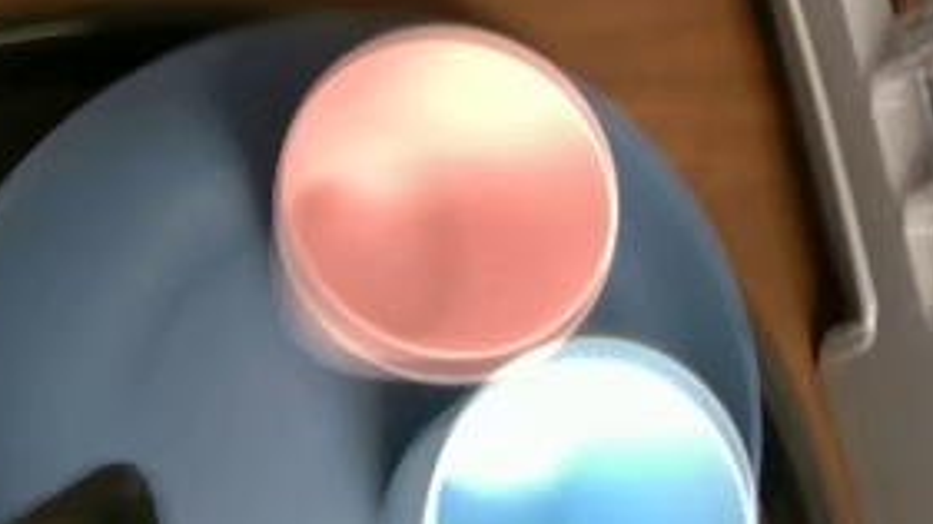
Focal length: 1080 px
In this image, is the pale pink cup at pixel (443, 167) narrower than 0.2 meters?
Yes
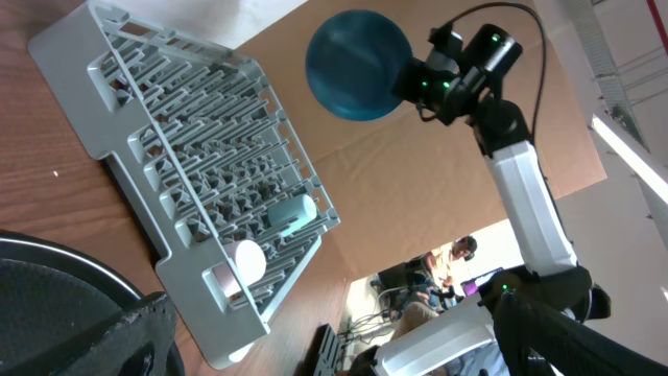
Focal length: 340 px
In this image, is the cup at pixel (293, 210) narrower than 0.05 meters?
No
